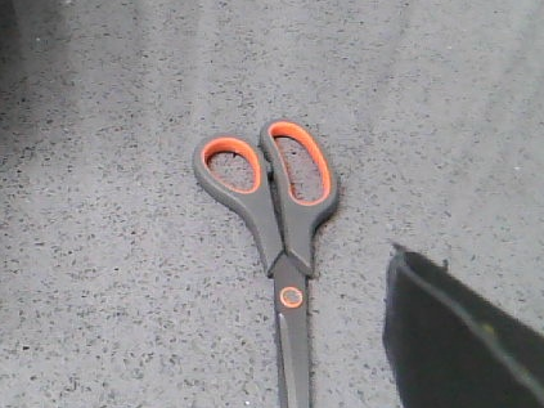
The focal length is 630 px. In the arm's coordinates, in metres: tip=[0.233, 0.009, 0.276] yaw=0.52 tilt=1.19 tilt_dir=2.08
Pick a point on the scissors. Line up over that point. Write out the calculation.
Scissors: pixel (277, 209)
Spot straight below the gripper: below the picture
Offset right in the picture: about 0.052 m
Offset up in the picture: about 0.153 m
Picture right, in the arm's axes = (cos(yaw), sin(yaw)) = (cos(0.52), sin(0.52)) = (0.868, 0.497)
Picture up, in the arm's axes = (-sin(yaw), cos(yaw)) = (-0.497, 0.868)
Move = offset right * picture right + offset up * picture up = 0.052 * (0.868, 0.497) + 0.153 * (-0.497, 0.868) = (-0.031, 0.159) m
Goal = tip + move = (0.233, 0.009) + (-0.031, 0.159) = (0.202, 0.168) m
Length of the move = sqrt((-0.031)^2 + 0.159^2) = 0.162 m
Already lined up (within 0.02 m)? 0.162 >= 0.02, so no
